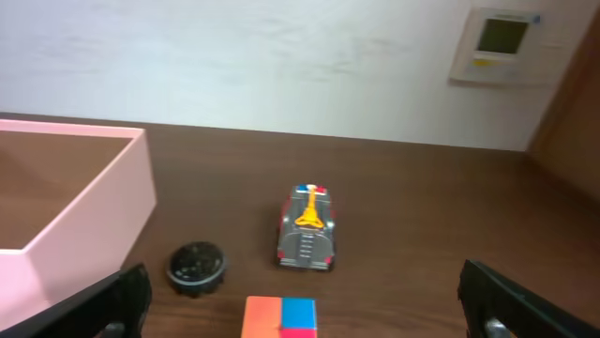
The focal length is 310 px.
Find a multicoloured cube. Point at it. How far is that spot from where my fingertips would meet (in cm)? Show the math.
Where the fingertips would meet: pixel (296, 279), depth ≈ 9.5 cm
Multicoloured cube: pixel (277, 317), depth ≈ 21.1 cm
Forward = object depth - fingertip depth = 21.1 - 9.5 = 11.6 cm
Right of the fingertips ≈ -1.3 cm
Down from the fingertips ≈ 7.0 cm
Total distance = √(forward² + right² + down²) = √(11.6² + (-1.3)² + 7.0²) = 13.6 cm
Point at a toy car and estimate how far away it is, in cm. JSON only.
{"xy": [305, 244], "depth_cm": 26.8}
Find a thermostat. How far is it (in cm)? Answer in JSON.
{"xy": [499, 50], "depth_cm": 54.1}
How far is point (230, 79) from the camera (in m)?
0.576
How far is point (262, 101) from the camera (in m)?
0.600
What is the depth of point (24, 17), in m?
0.508
